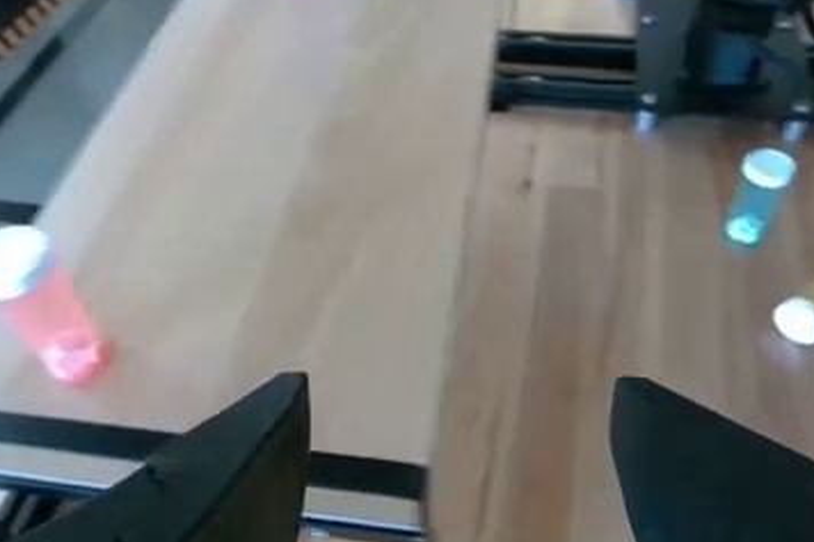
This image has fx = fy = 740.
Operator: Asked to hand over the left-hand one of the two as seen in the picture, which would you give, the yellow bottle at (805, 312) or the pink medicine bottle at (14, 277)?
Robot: the pink medicine bottle
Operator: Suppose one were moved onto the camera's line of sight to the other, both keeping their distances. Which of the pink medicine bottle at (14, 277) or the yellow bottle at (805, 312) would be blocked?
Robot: the yellow bottle
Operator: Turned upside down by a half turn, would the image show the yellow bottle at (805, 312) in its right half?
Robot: no
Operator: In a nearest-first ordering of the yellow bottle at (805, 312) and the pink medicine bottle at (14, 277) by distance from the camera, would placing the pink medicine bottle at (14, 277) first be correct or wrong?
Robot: correct
